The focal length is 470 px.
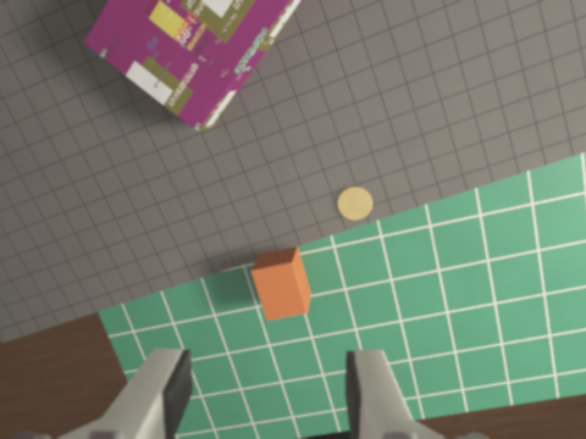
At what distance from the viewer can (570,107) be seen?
29.3cm

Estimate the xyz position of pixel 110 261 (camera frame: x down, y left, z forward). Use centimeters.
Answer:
(3.2, 14.0, 36.7)

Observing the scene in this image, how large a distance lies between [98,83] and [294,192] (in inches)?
6.03

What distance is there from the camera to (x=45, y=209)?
360 mm

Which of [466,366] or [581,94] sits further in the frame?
[466,366]

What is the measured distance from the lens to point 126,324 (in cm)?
38.4

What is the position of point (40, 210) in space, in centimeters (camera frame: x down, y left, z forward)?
(-0.7, 18.9, 36.1)

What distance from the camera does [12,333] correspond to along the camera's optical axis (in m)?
0.399

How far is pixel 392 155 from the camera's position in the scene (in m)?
0.316

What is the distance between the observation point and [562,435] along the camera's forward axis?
1.359 meters

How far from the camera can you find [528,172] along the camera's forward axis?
1.014 feet

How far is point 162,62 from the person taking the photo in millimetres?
282

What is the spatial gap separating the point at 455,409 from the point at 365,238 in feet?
0.536

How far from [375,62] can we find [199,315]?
0.229 metres

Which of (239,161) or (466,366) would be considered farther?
(466,366)

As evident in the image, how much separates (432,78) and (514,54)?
0.052 meters

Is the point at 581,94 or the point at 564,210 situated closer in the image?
the point at 581,94
